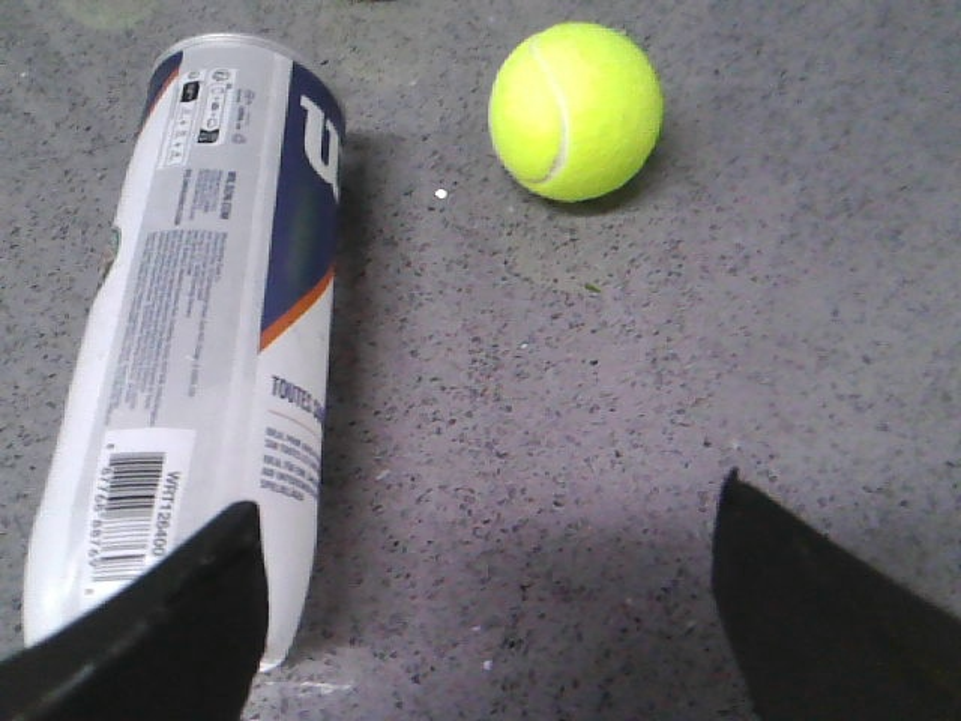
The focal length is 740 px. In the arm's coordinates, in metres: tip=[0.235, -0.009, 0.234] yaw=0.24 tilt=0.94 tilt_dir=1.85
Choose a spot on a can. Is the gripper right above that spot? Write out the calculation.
Can: pixel (195, 412)
Where the gripper would land: (519, 681)
Gap right in the picture ≈ -0.081 m
Gap up in the picture ≈ 0.056 m
Picture right, in the arm's axes = (cos(yaw), sin(yaw)) = (cos(0.24), sin(0.24)) = (0.971, 0.238)
Picture up, in the arm's axes = (-sin(yaw), cos(yaw)) = (-0.238, 0.971)
Move = gap right × picture right + gap up × picture up = -0.081 × (0.971, 0.238) + 0.056 × (-0.238, 0.971) = (-0.092, 0.035) m
Target = tip + move = (0.235, -0.009) + (-0.092, 0.035) = (0.143, 0.026) m
Length of the move = √((-0.092)² + 0.035²) = 0.098 m
Lined up (within 0.02 m)? 0.098 ≥ 0.02, so no
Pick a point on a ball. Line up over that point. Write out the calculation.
Ball: pixel (575, 111)
Where the gripper would land: (519, 681)
Gap right in the picture ≈ 0.030 m
Gap up in the picture ≈ 0.174 m
Picture right, in the arm's axes = (cos(yaw), sin(yaw)) = (cos(0.24), sin(0.24)) = (0.971, 0.238)
Picture up, in the arm's axes = (-sin(yaw), cos(yaw)) = (-0.238, 0.971)
Move = gap right × picture right + gap up × picture up = 0.030 × (0.971, 0.238) + 0.174 × (-0.238, 0.971) = (-0.012, 0.176) m
Target = tip + move = (0.235, -0.009) + (-0.012, 0.176) = (0.223, 0.167) m
Length of the move = √((-0.012)² + 0.176²) = 0.176 m
Already lined up (within 0.02 m)? 0.176 ≥ 0.02, so no
